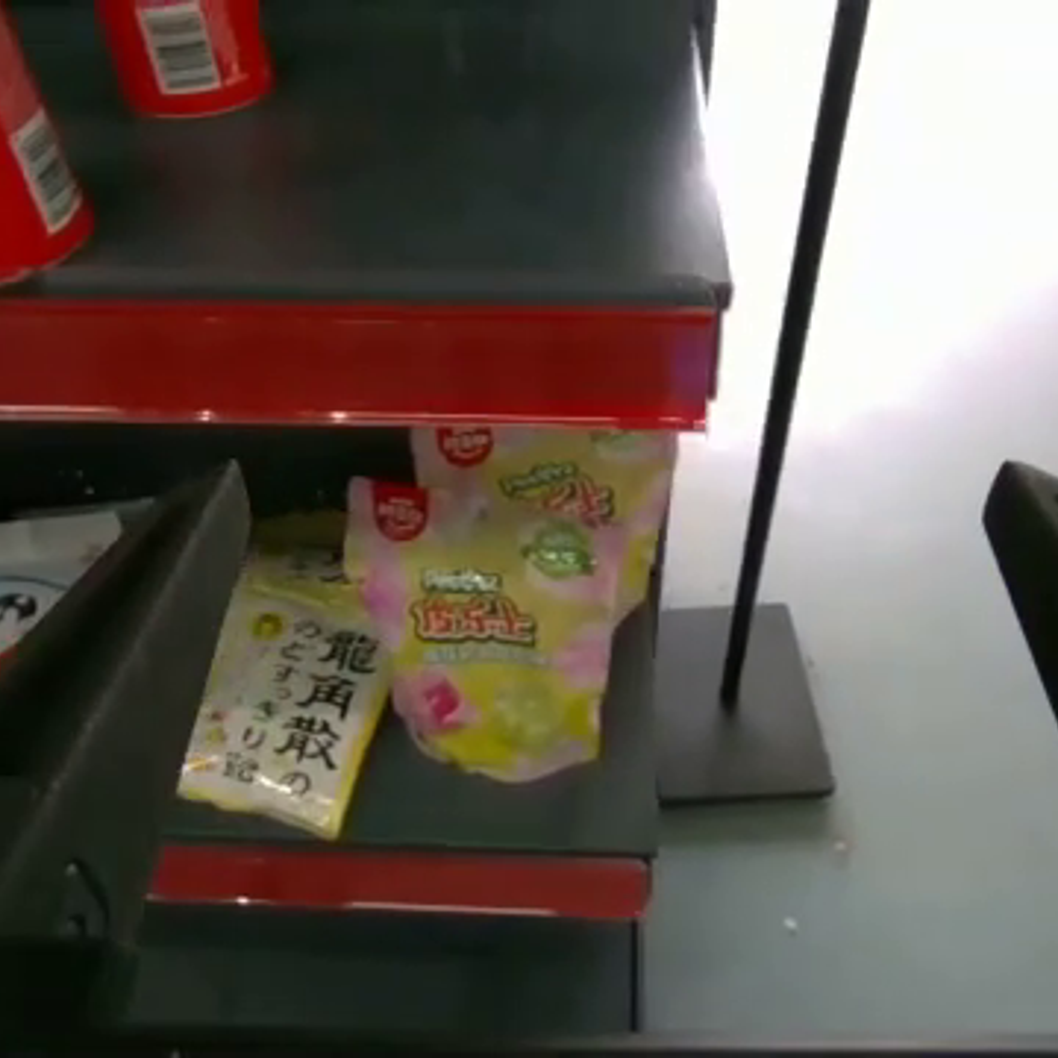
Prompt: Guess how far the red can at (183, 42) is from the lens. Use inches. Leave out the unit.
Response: 15.5

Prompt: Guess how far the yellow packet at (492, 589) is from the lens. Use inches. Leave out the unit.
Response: 22.0

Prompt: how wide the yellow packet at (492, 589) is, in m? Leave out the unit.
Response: 0.145

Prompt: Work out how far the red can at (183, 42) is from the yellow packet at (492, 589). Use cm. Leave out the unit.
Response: 30.9

